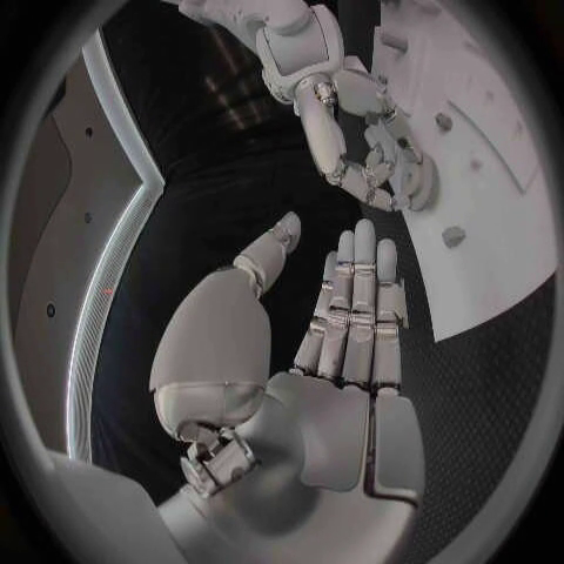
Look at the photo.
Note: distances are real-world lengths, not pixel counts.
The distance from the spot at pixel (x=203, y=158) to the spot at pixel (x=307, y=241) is 130.7 centimetres.
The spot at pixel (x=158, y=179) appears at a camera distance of 126.4 centimetres.
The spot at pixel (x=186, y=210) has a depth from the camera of 108.6 centimetres.
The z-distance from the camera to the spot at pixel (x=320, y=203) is 88.1 centimetres.
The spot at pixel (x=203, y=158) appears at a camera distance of 127.1 centimetres.
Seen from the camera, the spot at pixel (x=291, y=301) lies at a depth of 64.9 centimetres.
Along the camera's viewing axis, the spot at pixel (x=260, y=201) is 97.1 centimetres out.
